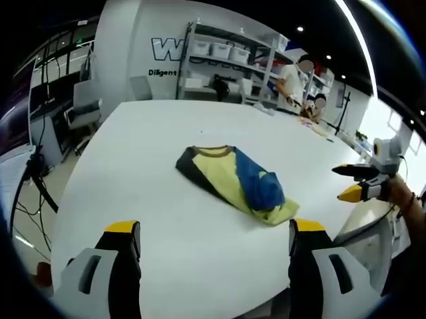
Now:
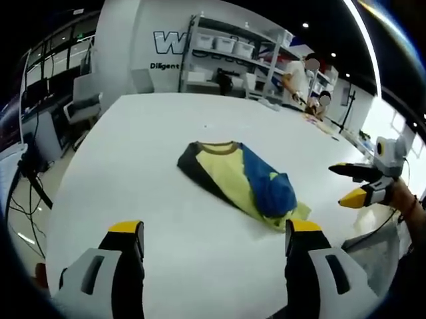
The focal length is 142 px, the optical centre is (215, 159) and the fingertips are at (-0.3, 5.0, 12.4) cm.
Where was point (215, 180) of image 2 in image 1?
[210, 180]
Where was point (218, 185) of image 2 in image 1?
[213, 185]
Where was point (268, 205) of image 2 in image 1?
[257, 201]
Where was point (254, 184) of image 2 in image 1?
[244, 183]
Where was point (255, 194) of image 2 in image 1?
[245, 191]
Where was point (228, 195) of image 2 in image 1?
[222, 193]
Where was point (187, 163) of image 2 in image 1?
[184, 165]
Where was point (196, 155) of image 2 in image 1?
[192, 158]
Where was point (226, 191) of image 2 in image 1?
[219, 190]
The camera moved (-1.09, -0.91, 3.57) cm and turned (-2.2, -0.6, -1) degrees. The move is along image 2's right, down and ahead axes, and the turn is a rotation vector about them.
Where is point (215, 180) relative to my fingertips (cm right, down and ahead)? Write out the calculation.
Same point in image 1: (210, 180)
Lens distortion: small
With the camera's turn undone = (210, 180) rotated by (2.2, 0.6, 1) degrees = (211, 174)
Parallax in y = 174 − 180 = -6 px, too small to triangulate
Depth ≈ 30.3 cm
Right of the camera = (x − centre x) × depth / focal length = (215 − 215) × 30.3 / 142 = 0.0 cm
Down from the camera = (y − centre y) × depth / focal length = (180 − 159) × 30.3 / 142 = 4.5 cm
Offset = (right, down, depth) − fingertips = (0.0, 4.5, 30.3) − (-0.3, 5.0, 12.4) = (0.3, -0.5, 17.9) cm
If I closed now, would that point be between the fingertips? no
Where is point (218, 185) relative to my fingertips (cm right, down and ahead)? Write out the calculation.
Same point in image 1: (213, 185)
Lens distortion: small
With the camera's turn undone = (213, 185) rotated by (2.2, 0.6, 1) degrees = (214, 179)
Parallax in y = 179 − 185 = -6 px, too small to triangulate
Depth ≈ 29.3 cm
Right of the camera = (x − centre x) × depth / focal length = (218 − 215) × 29.3 / 142 = 0.6 cm
Down from the camera = (y − centre y) × depth / focal length = (185 − 159) × 29.3 / 142 = 5.4 cm
Offset = (right, down, depth) − fingertips = (0.6, 5.4, 29.3) − (-0.3, 5.0, 12.4) = (0.9, 0.4, 16.9) cm
If I closed now, would that point be between the fingertips? no
